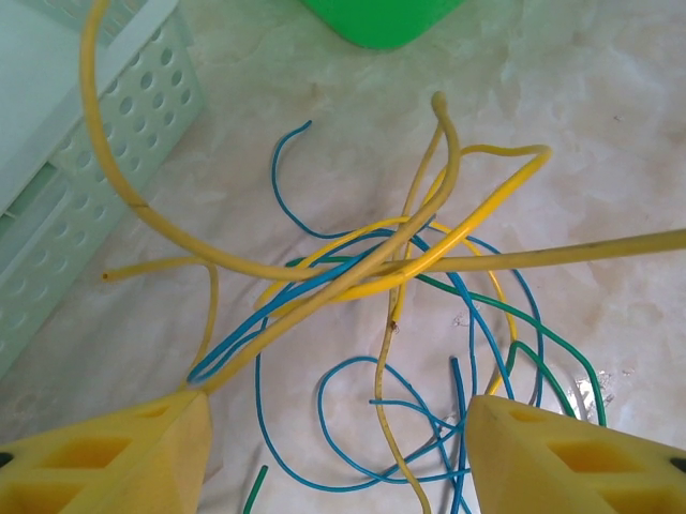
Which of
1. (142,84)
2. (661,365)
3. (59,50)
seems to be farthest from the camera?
(59,50)

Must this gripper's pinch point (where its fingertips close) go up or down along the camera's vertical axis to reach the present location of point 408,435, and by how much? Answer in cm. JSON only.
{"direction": "down", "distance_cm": 4.8}

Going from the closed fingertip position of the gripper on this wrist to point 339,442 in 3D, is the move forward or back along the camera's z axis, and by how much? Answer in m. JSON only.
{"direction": "forward", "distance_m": 0.102}

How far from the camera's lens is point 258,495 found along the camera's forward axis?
0.190 m

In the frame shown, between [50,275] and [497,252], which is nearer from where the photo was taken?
[50,275]

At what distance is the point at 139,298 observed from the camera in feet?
0.700

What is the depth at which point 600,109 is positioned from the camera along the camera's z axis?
0.244 m

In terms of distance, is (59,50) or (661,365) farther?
(59,50)

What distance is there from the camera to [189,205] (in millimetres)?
227

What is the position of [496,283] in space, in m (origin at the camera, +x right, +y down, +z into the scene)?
(0.082, 0.012, 0.214)

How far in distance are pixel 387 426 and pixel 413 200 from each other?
11.6 cm

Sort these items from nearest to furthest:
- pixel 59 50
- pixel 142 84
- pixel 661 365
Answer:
pixel 142 84 → pixel 661 365 → pixel 59 50

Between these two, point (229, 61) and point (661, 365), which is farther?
point (229, 61)

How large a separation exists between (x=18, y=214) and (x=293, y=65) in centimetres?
16.7

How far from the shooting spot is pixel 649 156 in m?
0.236

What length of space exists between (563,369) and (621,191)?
0.348ft

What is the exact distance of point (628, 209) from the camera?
8.97 inches

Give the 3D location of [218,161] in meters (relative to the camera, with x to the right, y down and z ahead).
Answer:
(-0.065, -0.055, 0.234)

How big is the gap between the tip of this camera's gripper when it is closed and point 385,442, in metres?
0.117

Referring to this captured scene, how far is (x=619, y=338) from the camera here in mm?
209

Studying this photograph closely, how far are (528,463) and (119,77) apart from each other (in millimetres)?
186

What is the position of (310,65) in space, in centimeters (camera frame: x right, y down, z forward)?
(-1.5, -11.6, 25.0)

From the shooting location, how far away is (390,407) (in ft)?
0.657

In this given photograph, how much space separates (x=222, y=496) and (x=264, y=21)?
0.866 feet

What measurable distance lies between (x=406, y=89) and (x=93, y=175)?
0.173 m

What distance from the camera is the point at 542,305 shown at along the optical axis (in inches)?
8.41

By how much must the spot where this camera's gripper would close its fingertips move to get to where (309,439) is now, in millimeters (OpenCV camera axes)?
(-13, 49, 103)
